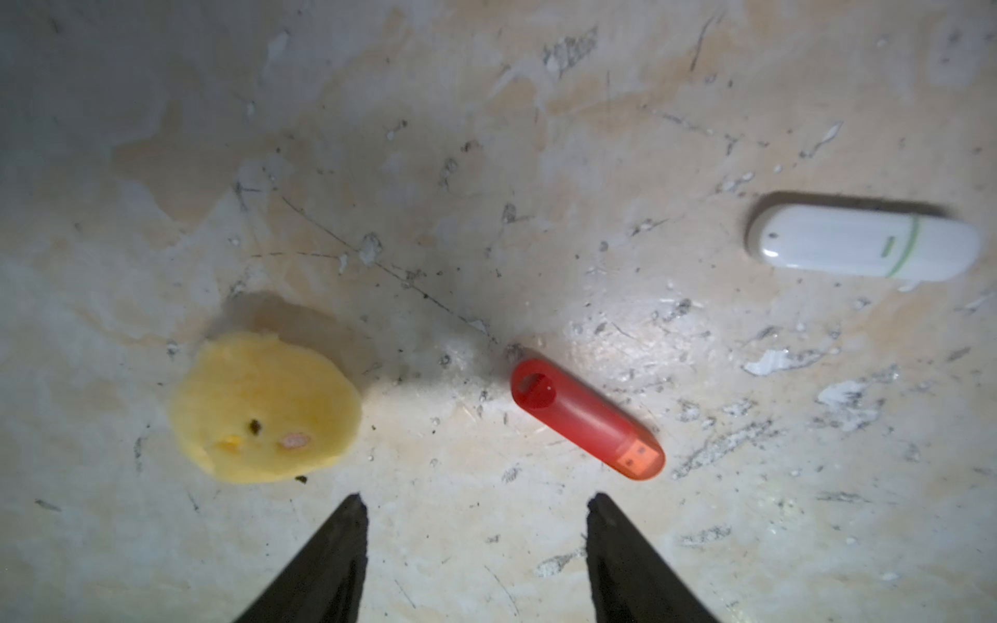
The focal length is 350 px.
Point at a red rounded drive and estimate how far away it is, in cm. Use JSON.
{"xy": [552, 394], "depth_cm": 11.9}
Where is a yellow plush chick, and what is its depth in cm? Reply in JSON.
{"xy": [265, 414], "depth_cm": 10.3}
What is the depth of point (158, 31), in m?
0.097
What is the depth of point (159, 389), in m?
0.136
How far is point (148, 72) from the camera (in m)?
0.100
